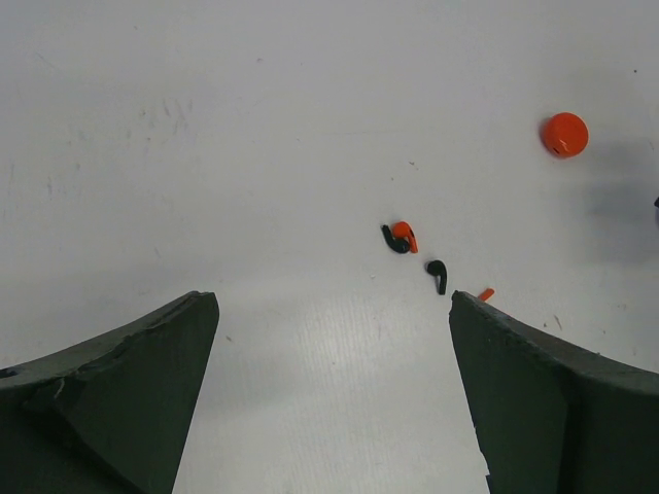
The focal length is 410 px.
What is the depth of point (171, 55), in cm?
35.9
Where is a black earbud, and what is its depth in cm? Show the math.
Pixel: (436, 268)
Opposite edges: (432, 262), (445, 286)
Size in pixels = √((445 - 432)² + (286 - 262)²) = 27 px
Actual size ≈ 2.6 cm
Depth = focal length · actual size / size in pixels = 410 · 2.6 / 27 = 39.5 cm
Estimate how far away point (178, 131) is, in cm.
34.8
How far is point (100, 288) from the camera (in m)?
0.311
